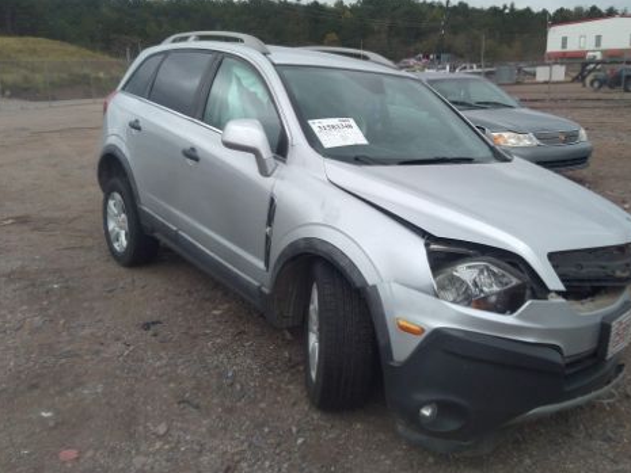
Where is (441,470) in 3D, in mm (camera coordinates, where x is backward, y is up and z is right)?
(-2692, -989, 532)

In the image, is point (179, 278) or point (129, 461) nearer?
point (129, 461)

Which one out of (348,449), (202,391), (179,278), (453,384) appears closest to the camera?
(453,384)

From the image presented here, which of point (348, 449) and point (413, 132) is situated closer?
point (348, 449)

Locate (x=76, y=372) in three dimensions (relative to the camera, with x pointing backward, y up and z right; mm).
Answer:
(-3561, -739, -1298)

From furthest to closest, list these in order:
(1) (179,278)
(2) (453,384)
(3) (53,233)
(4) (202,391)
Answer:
(3) (53,233) > (1) (179,278) > (4) (202,391) > (2) (453,384)

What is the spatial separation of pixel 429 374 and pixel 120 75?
3958 cm

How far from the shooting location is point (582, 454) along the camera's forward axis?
2.80 metres

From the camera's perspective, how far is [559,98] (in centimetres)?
2799

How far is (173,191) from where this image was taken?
4.26 metres

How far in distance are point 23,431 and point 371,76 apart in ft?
9.09

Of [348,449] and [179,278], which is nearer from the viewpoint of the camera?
[348,449]

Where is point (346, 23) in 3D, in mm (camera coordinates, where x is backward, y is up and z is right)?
(-75084, 24930, 3674)

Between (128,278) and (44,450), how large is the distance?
2264 millimetres

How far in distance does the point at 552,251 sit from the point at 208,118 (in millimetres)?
2328

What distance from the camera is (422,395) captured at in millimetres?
2434

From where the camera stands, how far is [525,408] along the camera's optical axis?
2443 millimetres

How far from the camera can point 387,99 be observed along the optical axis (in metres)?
3.94

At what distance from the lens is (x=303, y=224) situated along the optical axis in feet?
9.76

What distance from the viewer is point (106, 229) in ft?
17.9

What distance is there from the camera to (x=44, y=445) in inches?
114

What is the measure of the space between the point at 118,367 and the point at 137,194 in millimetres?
1569

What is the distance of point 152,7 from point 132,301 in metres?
68.1
